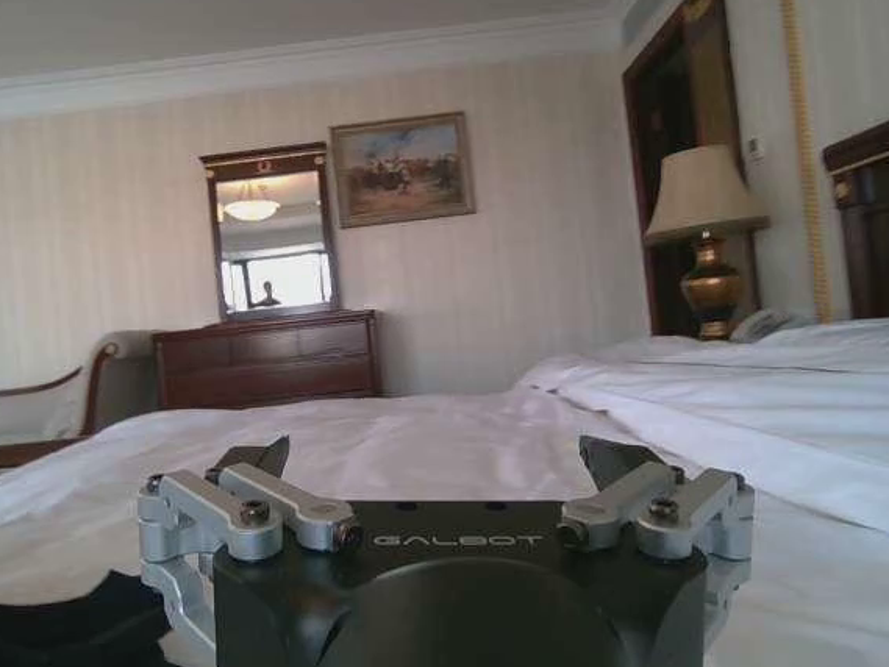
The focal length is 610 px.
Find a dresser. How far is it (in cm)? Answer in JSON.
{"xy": [266, 361], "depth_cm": 307.6}
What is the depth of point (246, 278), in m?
3.511
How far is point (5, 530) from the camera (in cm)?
66.3
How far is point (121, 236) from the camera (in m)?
3.544
